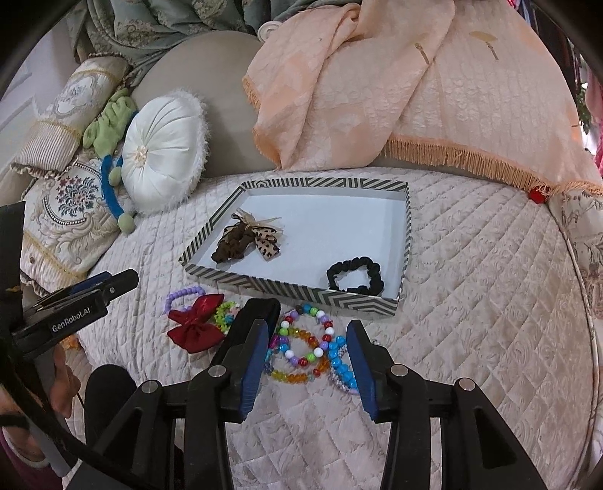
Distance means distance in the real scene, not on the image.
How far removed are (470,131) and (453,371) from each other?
0.418 metres

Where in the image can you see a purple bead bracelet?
(180, 293)

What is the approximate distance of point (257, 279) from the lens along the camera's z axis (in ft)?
0.896

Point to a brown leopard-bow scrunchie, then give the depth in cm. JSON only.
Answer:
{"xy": [241, 239], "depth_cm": 35.2}

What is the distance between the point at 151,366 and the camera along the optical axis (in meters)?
0.260

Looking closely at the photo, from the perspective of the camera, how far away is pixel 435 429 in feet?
0.484

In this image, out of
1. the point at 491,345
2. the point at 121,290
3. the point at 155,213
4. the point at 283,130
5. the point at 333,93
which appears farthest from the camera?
the point at 155,213

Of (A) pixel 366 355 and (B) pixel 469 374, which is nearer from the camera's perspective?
(A) pixel 366 355

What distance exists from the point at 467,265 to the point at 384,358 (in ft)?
0.826

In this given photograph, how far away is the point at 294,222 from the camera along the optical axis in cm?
38.0

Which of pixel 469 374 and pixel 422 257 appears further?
pixel 422 257

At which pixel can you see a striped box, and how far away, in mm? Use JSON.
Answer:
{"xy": [264, 287], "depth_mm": 285}

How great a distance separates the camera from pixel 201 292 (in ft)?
1.064

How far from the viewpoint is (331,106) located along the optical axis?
0.392 metres

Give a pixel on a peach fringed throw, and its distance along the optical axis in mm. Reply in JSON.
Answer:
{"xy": [415, 87], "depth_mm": 289}

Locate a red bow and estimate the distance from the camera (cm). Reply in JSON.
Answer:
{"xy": [198, 324], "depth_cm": 25.0}

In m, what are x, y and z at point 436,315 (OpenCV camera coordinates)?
(0.149, 0.053, 0.225)

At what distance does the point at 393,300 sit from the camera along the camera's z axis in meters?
0.214

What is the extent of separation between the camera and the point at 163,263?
16.26 inches

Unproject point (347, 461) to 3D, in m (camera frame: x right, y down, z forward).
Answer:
(0.039, 0.172, 0.151)

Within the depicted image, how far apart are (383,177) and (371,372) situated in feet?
1.426

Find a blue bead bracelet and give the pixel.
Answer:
(341, 362)

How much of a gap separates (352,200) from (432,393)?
36.1cm
